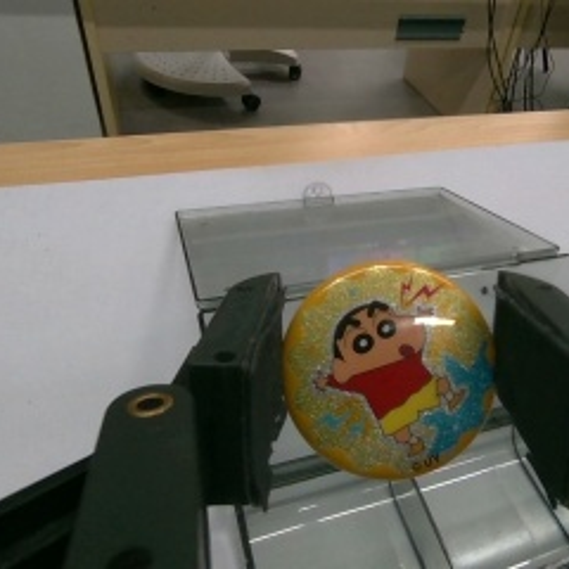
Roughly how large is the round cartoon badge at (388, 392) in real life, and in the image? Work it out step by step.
Actual size ≈ 3.8 cm
Opposite edges: (388, 261), (388, 477)
Size in pixels = 477 − 261 = 216 px
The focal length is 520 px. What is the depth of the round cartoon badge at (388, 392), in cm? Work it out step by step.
Depth = focal length × actual size ÷ size in pixels = 520 × 3.8 ÷ 216 = 9.1 cm
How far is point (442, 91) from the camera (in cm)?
186.2
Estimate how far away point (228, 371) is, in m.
0.072
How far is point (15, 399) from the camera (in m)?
0.217
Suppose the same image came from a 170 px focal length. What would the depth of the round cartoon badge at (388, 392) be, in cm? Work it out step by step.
Depth = focal length × actual size ÷ size in pixels = 170 × 3.8 ÷ 216 = 3.0 cm
